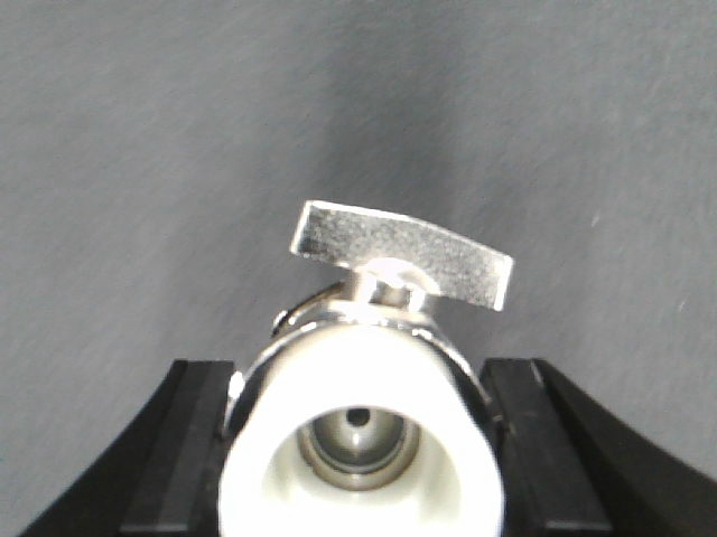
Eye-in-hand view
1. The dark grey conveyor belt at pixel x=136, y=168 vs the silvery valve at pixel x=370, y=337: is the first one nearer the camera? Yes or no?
No
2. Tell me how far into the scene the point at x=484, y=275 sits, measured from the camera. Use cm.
14.3cm
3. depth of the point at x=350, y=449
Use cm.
11.1cm
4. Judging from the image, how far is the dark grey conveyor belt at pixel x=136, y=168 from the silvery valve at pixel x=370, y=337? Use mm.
182mm
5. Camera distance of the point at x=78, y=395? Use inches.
9.3in
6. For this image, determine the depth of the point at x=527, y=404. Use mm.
101mm
